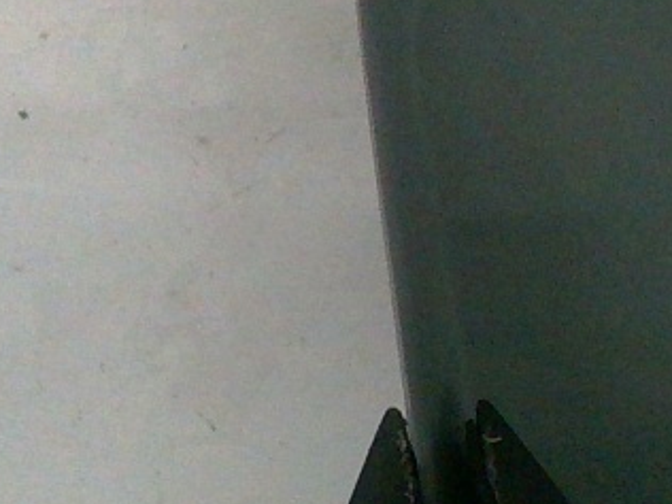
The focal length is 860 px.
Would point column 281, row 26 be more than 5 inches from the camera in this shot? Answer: Yes.
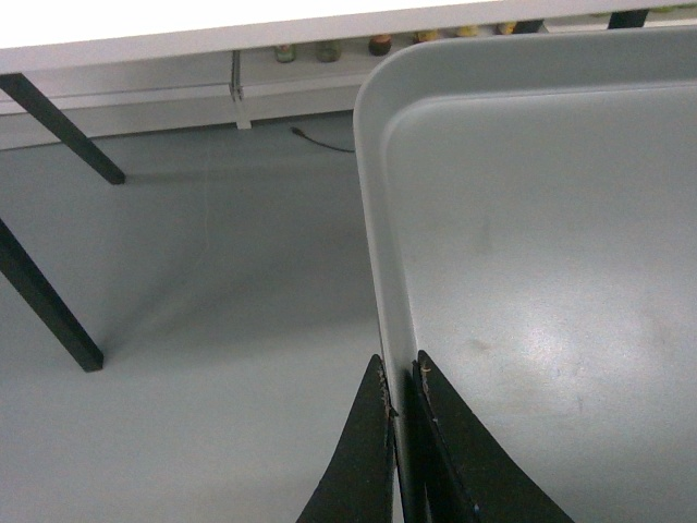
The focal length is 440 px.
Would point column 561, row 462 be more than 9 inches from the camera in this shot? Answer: No.
